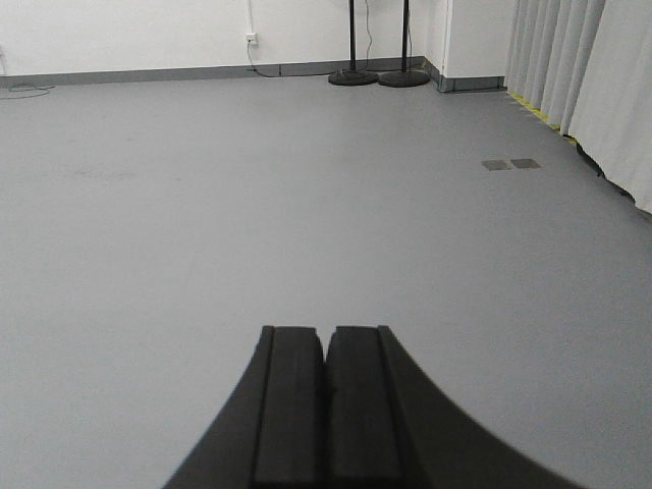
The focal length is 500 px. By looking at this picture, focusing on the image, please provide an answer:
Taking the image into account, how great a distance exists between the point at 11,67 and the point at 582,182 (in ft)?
14.171

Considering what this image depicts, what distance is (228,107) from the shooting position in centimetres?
340.7

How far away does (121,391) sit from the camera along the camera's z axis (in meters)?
1.251

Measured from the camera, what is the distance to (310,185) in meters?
2.254

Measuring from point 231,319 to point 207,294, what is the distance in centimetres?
15.6

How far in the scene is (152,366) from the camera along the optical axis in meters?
1.323

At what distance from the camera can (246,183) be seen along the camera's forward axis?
231.0cm

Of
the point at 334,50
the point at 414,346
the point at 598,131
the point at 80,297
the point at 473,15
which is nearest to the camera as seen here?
the point at 414,346

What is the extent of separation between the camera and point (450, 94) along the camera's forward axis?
340.3cm

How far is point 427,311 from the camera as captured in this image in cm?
145.9

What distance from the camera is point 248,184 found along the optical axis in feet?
7.537

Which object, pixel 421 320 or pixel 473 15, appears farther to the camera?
pixel 473 15

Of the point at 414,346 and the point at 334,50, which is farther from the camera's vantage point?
the point at 334,50

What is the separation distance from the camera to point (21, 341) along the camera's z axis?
1431 mm

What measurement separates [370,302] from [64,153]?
210.7 cm

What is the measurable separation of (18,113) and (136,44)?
1.048 meters

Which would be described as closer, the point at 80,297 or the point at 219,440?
the point at 219,440

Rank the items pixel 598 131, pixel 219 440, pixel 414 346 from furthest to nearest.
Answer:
pixel 598 131, pixel 414 346, pixel 219 440

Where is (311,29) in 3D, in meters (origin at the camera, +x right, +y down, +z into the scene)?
(-0.114, -1.552, 3.949)

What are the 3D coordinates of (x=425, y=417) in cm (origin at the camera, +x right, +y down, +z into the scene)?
(2.0, 3.7, 10.0)

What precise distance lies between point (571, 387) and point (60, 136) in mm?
2977

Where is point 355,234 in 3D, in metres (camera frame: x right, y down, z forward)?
(0.108, 0.026, 1.857)

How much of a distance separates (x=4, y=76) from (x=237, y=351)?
4.044 metres
